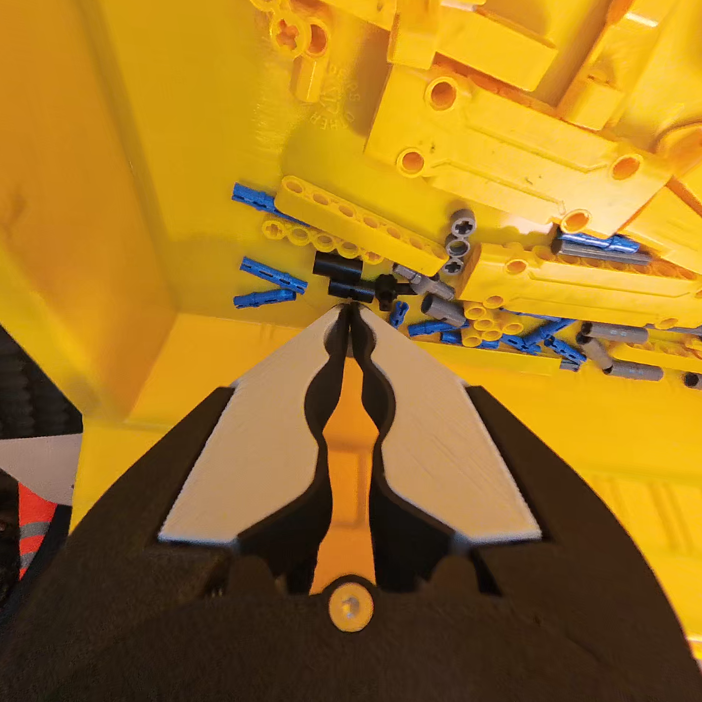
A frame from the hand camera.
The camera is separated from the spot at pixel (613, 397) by 178 mm.
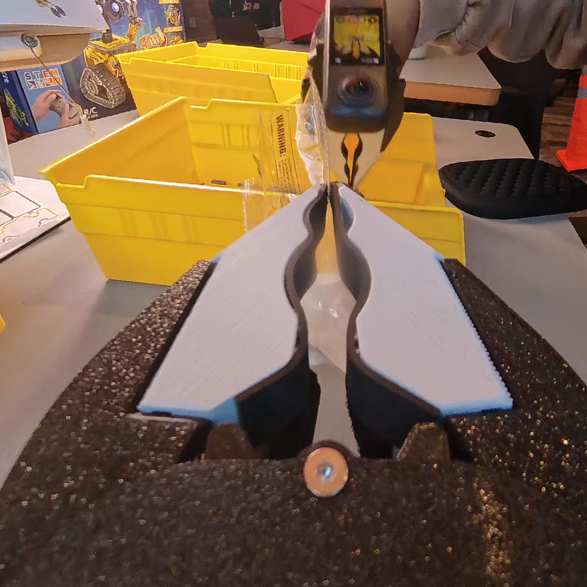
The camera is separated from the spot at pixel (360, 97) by 226 mm.
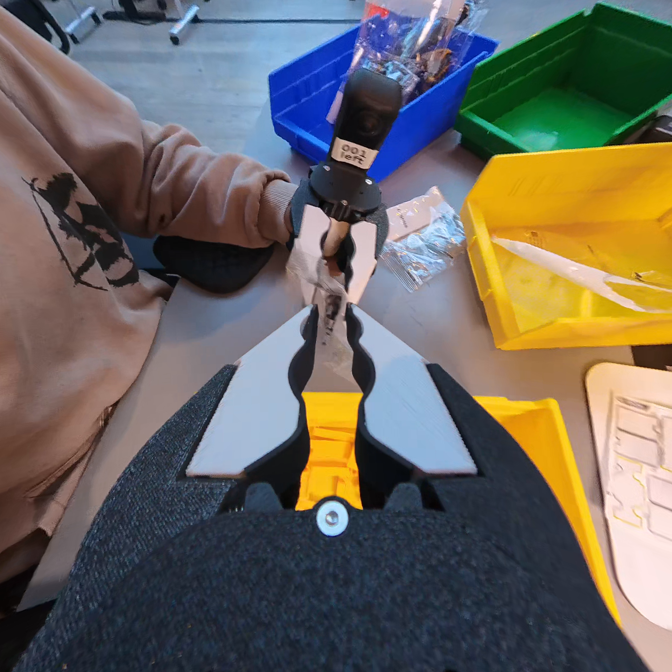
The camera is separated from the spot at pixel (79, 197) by 306 mm.
